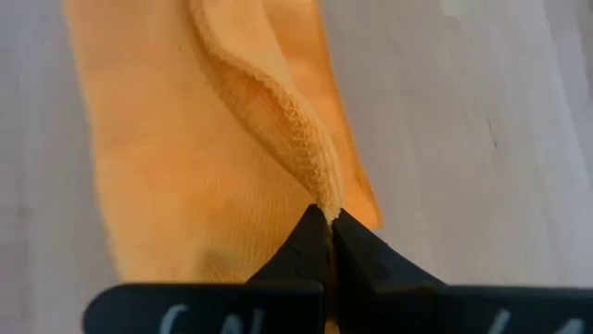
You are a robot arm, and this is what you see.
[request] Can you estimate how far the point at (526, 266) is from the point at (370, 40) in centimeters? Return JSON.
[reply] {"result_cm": 19.7}
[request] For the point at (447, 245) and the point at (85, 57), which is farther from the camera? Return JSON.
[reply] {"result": "point at (447, 245)"}
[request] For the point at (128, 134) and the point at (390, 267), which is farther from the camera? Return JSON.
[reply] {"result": "point at (128, 134)"}
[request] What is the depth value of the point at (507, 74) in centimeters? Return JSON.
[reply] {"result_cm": 23.3}
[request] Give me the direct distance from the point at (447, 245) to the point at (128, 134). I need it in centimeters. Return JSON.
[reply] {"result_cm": 21.3}
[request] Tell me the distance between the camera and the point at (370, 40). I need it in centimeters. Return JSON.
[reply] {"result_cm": 21.5}
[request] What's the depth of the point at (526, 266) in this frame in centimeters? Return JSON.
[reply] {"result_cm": 21.5}
